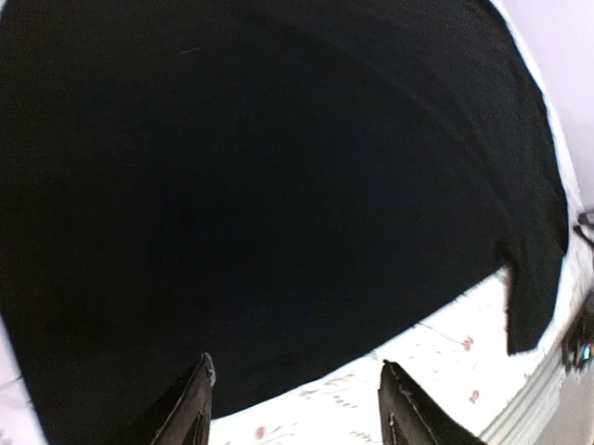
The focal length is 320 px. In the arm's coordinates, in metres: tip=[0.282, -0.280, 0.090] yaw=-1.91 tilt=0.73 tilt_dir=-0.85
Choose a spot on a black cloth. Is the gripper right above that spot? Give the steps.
Black cloth: pixel (261, 184)
Where the gripper would land: (235, 332)
Offset right in the image: about 0.015 m
Offset up in the image: about 0.088 m
Image right, in the arm's axes = (cos(yaw), sin(yaw)) = (cos(-1.91), sin(-1.91)) = (-0.333, -0.943)
Image up, in the arm's axes = (-sin(yaw), cos(yaw)) = (0.943, -0.333)
Move = offset right * image right + offset up * image up = 0.015 * (-0.333, -0.943) + 0.088 * (0.943, -0.333) = (0.078, -0.043) m
Goal = tip + move = (0.282, -0.280) + (0.078, -0.043) = (0.360, -0.323) m
Length of the move = sqrt(0.078^2 + (-0.043)^2) = 0.089 m
Lined up (within 0.02 m)? 0.089 >= 0.02, so no
